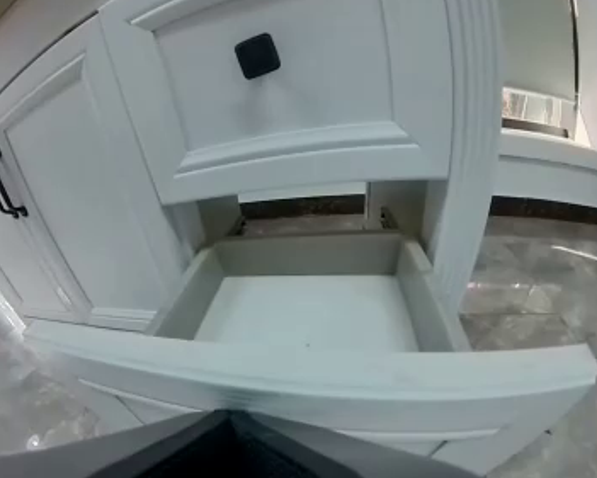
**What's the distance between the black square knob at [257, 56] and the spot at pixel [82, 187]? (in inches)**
about 10.7 in

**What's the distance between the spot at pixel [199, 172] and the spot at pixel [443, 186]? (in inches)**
about 9.3 in

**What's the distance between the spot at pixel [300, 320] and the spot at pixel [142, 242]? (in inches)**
about 8.9 in

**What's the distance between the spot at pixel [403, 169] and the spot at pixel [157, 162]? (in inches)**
about 9.4 in

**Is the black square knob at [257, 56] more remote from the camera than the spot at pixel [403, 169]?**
no

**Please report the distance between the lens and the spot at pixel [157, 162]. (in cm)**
about 24.5 cm

